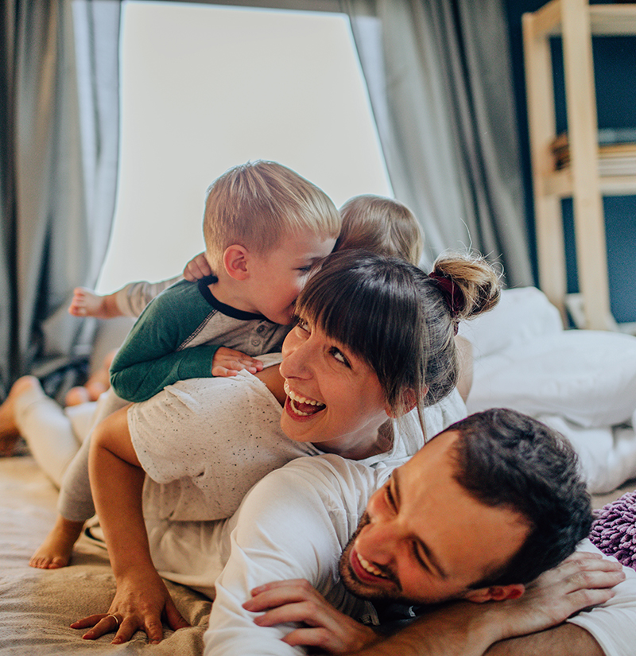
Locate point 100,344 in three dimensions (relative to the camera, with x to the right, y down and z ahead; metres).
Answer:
(-0.91, 0.07, 2.39)

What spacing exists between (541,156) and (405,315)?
90.0 inches

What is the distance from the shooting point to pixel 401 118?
276cm

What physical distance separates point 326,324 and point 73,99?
2102 millimetres

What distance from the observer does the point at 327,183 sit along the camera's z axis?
2838 millimetres

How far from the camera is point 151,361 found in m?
1.08

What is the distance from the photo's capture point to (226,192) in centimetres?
105

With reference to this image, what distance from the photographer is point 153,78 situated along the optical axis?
2.64 metres

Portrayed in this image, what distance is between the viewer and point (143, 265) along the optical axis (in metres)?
2.66

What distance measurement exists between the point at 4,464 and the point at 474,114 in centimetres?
254

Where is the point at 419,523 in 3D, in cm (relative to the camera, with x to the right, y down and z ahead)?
(12, 23, 67)

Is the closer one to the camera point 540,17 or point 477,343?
point 477,343

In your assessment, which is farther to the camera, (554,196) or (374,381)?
(554,196)

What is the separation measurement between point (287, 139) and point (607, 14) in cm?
148

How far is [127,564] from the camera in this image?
947 mm

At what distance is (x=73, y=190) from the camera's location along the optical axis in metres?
2.42

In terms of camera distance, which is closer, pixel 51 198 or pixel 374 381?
pixel 374 381

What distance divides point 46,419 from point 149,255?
3.43 feet

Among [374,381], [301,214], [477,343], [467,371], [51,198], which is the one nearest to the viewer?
[374,381]

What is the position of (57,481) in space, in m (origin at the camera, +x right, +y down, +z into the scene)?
(-0.73, 0.43, 1.60)

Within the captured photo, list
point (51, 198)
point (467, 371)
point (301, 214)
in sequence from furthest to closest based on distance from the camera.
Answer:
1. point (51, 198)
2. point (467, 371)
3. point (301, 214)

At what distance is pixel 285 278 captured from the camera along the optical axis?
1014 millimetres

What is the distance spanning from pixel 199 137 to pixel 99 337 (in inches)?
41.4
